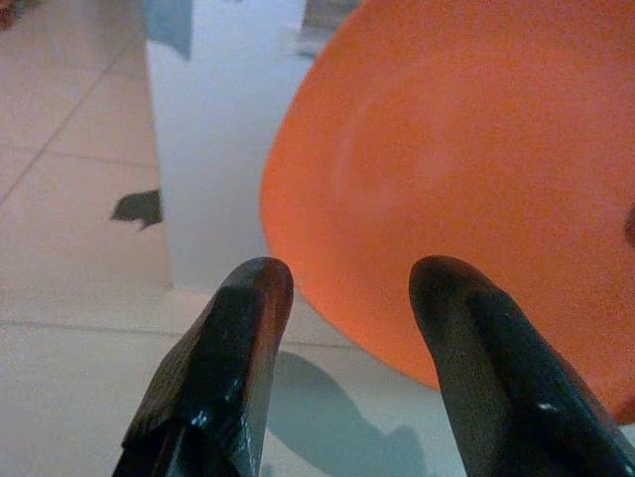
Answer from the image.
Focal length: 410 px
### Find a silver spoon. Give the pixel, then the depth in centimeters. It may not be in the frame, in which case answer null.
null

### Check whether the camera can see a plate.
Yes.

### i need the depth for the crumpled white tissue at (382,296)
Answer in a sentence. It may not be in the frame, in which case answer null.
null

